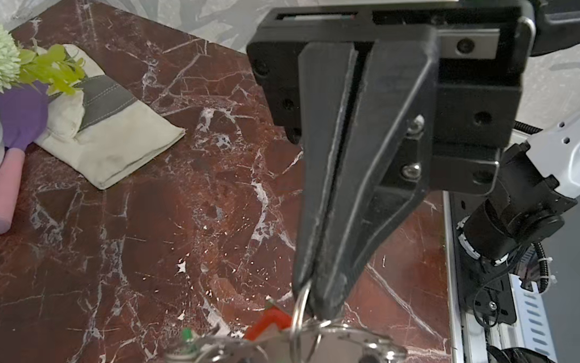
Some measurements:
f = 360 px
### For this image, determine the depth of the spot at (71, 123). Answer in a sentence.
From where the picture was taken, the spot at (71, 123) is about 467 mm away.

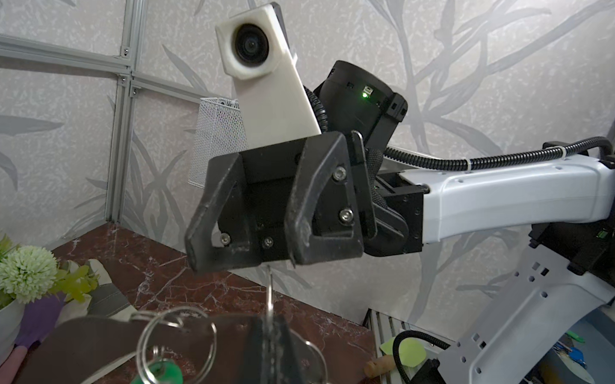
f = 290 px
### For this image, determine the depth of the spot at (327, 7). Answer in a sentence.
From where the picture was taken, the spot at (327, 7) is about 594 mm away.

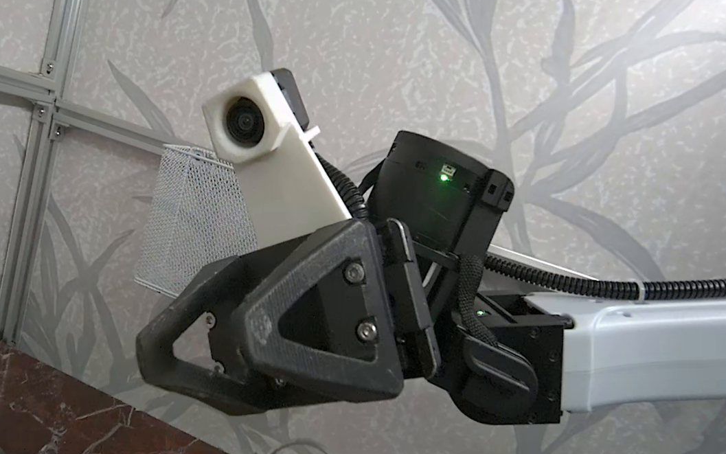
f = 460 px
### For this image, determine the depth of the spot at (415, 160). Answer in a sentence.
From where the picture was taken, the spot at (415, 160) is about 274 mm away.

